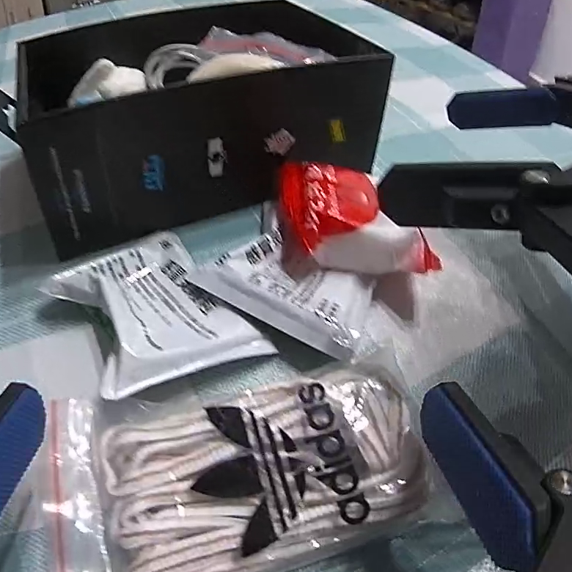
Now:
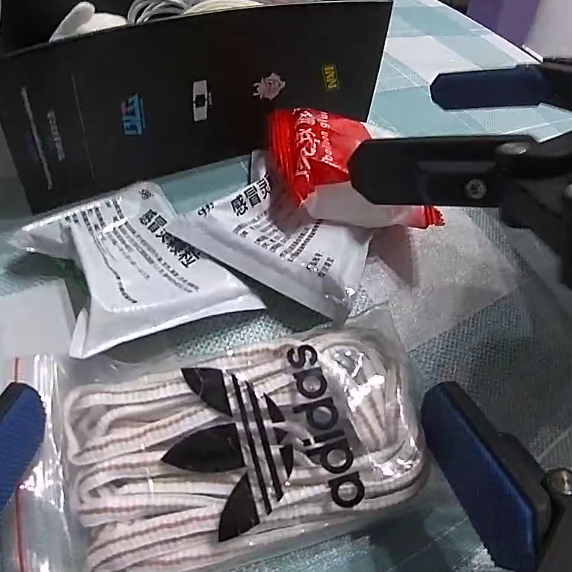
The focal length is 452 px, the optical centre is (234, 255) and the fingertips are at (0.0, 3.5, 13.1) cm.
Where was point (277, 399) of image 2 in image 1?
[290, 432]
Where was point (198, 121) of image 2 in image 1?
[214, 176]
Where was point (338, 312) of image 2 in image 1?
[344, 353]
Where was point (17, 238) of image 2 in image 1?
[47, 286]
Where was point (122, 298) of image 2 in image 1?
[147, 344]
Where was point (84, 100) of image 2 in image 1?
[108, 158]
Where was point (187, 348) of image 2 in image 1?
[209, 389]
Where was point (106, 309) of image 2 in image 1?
[133, 355]
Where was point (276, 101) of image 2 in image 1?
[286, 156]
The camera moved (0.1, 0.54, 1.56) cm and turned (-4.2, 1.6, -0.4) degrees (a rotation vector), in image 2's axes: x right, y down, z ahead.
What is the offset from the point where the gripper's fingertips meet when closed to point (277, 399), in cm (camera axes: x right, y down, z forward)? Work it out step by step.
Same point in image 1: (290, 432)
Lens distortion: small
With the camera's turn undone = (290, 432) rotated by (4.2, -1.6, 0.4) degrees = (275, 395)
Disparity in y = 395 - 399 = -4 px, too small to triangulate
Depth by eye: about 10.9 cm
Right of the camera = (x - centre x) * depth / focal length = (277 - 234) * 10.9 / 452 = 1.0 cm
Down from the camera = (y - centre y) * depth / focal length = (399 - 255) * 10.9 / 452 = 3.5 cm
From the fingertips = (right, down, depth) - fingertips = (1.0, 3.5, 10.9) - (0.0, 3.5, 13.1) = (1.0, 0.0, -2.2) cm
Between the fingers? yes
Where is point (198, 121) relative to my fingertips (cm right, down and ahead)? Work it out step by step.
Same point in image 1: (214, 176)
Lens distortion: too large to triangulate
Depth by eye: about 18.5 cm
Right of the camera: about -1.5 cm
Down from the camera: about -5.7 cm
From the fingertips = (right, down, depth) - fingertips = (-1.5, -5.7, 18.5) - (0.0, 3.5, 13.1) = (-1.5, -9.2, 5.4) cm
Between the fingers? no
